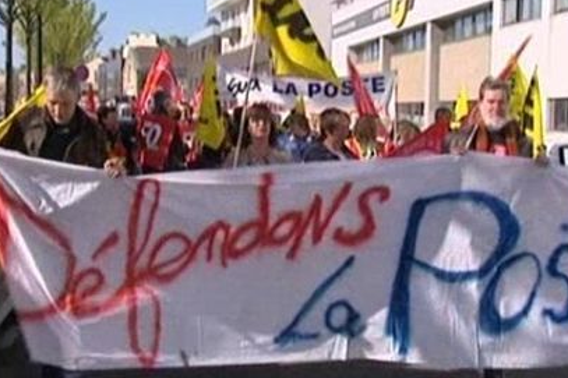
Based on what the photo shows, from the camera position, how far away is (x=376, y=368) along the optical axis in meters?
6.74

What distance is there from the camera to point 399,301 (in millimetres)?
6023

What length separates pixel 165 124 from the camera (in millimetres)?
11304

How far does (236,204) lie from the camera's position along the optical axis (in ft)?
19.6

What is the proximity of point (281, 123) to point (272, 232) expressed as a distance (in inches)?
273

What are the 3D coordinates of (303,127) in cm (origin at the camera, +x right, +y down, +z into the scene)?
(20, -64, 1106)

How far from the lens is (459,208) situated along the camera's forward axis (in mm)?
6050

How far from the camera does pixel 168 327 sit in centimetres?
586

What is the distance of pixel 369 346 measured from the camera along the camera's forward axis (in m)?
6.00

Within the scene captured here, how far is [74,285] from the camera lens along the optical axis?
19.0 feet

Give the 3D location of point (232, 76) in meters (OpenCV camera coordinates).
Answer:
(-0.72, -1.58, 14.81)

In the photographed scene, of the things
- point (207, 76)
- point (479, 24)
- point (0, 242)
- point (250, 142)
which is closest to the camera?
point (0, 242)

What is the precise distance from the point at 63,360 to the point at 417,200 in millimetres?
2154

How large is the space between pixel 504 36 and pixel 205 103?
2422 cm

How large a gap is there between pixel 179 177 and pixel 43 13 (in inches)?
1323

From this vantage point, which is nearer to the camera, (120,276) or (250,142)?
(120,276)

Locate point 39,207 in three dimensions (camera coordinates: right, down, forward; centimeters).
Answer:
(-131, 10, 575)

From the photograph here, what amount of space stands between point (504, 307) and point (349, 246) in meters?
0.98

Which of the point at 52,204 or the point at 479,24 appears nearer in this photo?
the point at 52,204

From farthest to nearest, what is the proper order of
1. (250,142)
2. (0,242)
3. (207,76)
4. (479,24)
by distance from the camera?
(479,24) → (207,76) → (250,142) → (0,242)

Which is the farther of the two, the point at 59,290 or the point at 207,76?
the point at 207,76

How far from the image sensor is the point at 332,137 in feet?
24.3

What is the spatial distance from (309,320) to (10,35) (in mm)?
28245
